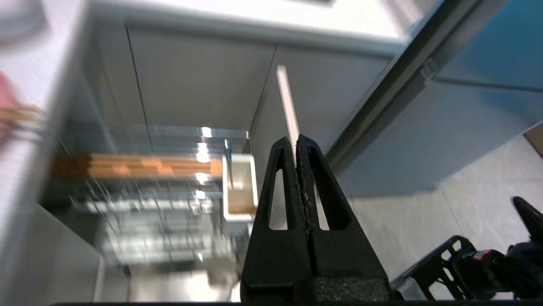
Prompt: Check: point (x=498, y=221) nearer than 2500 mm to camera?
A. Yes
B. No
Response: A. Yes

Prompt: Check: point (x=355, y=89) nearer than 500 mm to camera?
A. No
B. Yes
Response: A. No

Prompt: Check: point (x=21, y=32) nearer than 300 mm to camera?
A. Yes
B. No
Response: B. No

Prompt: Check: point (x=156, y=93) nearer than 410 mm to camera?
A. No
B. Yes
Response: A. No

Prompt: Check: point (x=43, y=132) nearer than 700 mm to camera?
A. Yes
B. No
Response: A. Yes

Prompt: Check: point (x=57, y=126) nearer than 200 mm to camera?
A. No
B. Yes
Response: A. No

